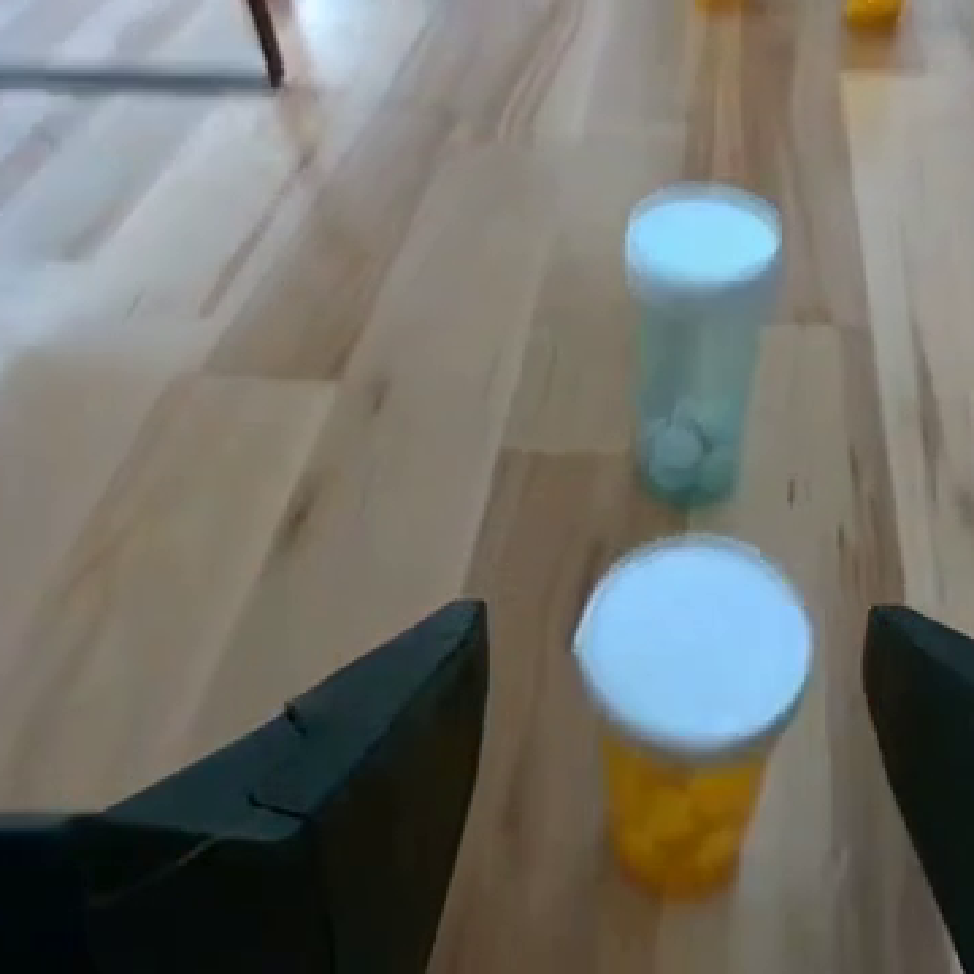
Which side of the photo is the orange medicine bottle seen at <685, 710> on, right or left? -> right
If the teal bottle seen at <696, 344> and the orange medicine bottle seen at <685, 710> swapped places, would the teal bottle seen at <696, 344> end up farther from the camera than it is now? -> no
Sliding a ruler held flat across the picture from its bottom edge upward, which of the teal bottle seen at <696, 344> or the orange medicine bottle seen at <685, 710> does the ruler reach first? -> the orange medicine bottle
